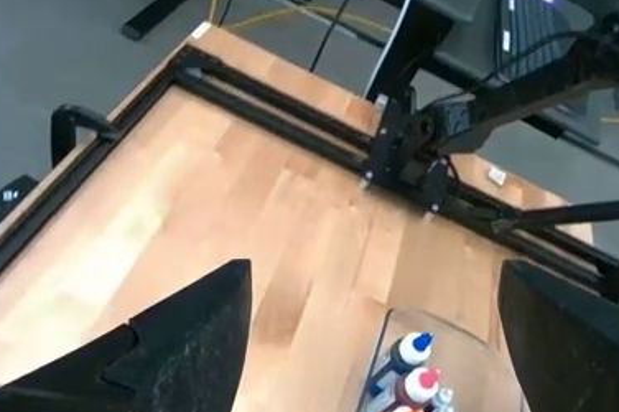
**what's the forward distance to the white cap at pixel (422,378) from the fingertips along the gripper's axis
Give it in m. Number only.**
0.30

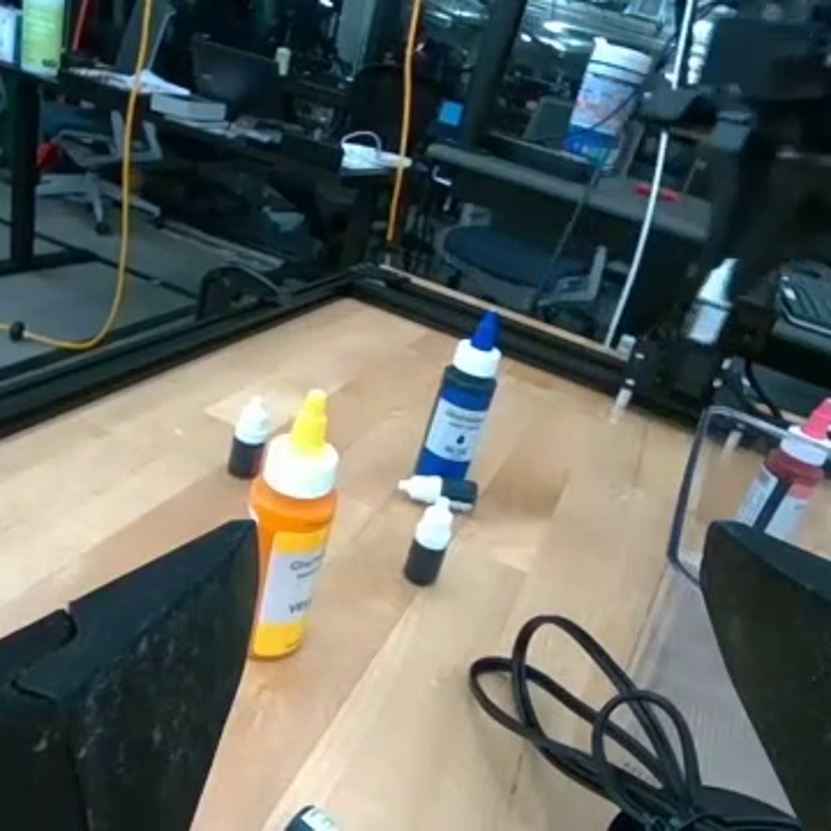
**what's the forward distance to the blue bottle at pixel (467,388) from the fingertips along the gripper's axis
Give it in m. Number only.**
0.33

